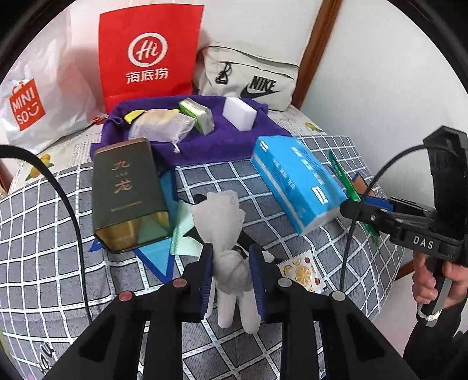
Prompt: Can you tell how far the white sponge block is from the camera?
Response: Approx. 343mm

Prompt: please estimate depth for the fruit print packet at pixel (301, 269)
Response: Approx. 204mm

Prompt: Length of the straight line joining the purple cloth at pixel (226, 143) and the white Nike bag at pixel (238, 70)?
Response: Approx. 271mm

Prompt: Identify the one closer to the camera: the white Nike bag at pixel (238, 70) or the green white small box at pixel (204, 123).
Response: The green white small box

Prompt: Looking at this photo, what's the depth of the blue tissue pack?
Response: Approx. 211mm

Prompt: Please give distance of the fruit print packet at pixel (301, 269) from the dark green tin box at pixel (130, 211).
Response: Approx. 203mm

